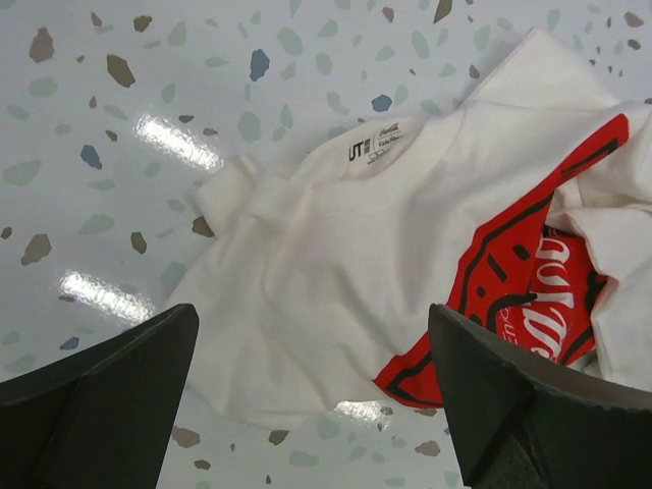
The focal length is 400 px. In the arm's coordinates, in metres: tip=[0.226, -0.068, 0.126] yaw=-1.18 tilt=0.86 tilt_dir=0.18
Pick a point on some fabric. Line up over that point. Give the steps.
Fabric: at (411, 213)
Where the gripper would land: (278, 286)
Gap right in the image ≈ 0.081 m
Gap up in the image ≈ 0.046 m
Image right, in the arm's axes = (cos(yaw), sin(yaw)) = (cos(-1.18), sin(-1.18)) = (0.381, -0.925)
Image up, in the arm's axes = (-sin(yaw), cos(yaw)) = (0.925, 0.381)
Move = gap right * image right + gap up * image up = 0.081 * (0.381, -0.925) + 0.046 * (0.925, 0.381) = (0.073, -0.057) m
New position = tip + move = (0.226, -0.068) + (0.073, -0.057) = (0.299, -0.125) m
Distance to move = sqrt(0.073^2 + (-0.057)^2) = 0.093 m
Lined up already (within 0.02 m)? 0.093 >= 0.02, so no
